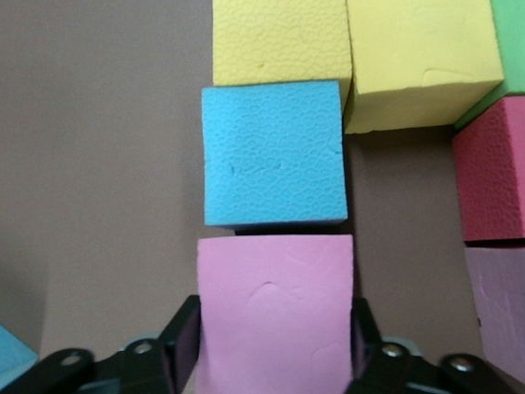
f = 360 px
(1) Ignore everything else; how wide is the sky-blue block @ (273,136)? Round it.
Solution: 6 cm
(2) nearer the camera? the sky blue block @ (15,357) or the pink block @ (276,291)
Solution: the pink block
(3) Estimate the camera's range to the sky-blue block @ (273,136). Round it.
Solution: 15 cm
